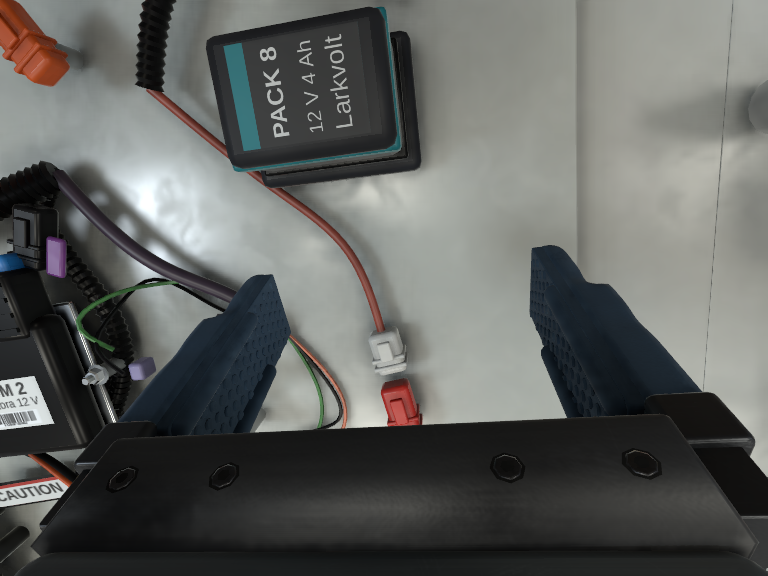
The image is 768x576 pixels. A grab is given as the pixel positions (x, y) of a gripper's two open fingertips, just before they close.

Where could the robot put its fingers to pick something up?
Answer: [[343, 276], [379, 256]]

